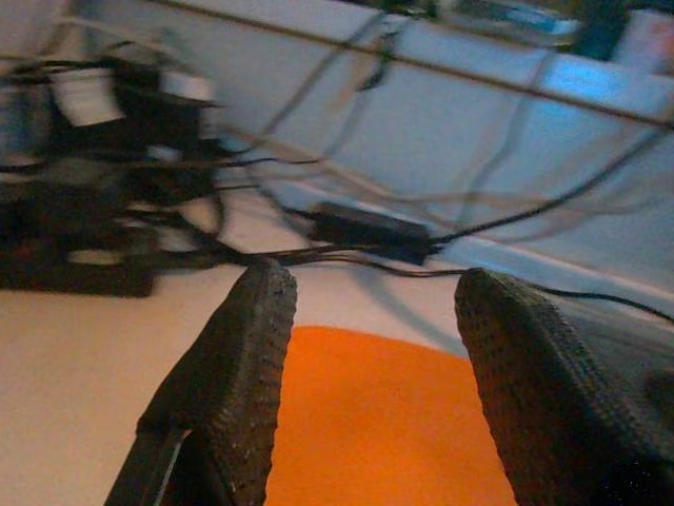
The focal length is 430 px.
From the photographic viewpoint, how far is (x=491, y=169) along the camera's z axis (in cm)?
46.0

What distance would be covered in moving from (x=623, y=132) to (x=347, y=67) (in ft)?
0.958

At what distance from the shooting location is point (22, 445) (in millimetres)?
184

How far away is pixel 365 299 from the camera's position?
38.1cm

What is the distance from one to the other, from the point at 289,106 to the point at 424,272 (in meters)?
0.251

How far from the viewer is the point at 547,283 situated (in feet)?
1.600

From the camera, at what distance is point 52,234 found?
282 mm

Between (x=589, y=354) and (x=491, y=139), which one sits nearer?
(x=589, y=354)

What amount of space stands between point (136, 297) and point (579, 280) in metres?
0.460

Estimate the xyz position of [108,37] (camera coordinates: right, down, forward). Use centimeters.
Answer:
(-26.0, -25.1, 47.0)

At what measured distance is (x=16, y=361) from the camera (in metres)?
0.225

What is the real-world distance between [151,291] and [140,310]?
0.072 feet

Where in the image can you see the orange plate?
(389, 423)

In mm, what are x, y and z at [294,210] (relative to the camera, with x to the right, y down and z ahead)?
(-54, -58, 504)

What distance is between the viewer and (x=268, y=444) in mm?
72

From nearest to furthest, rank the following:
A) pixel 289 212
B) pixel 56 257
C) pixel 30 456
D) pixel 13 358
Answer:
pixel 30 456 → pixel 13 358 → pixel 56 257 → pixel 289 212

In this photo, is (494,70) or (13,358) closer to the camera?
(13,358)

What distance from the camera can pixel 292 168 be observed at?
1.703 feet
